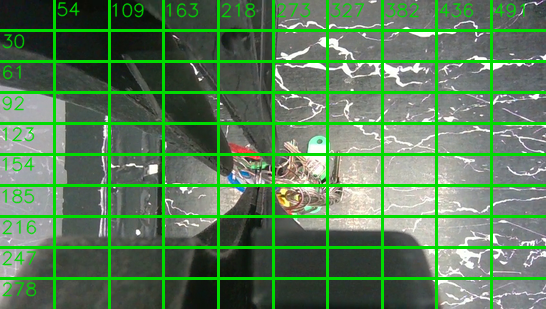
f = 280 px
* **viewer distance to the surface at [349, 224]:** 288 millimeters
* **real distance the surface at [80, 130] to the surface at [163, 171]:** 116 millimeters
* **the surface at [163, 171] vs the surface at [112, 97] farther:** the surface at [163, 171]
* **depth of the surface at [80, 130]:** 330 millimeters
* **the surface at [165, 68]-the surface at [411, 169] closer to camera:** the surface at [165, 68]
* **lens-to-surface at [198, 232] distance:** 307 millimeters
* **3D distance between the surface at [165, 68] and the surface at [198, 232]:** 236 millimeters
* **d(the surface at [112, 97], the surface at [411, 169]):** 275 millimeters
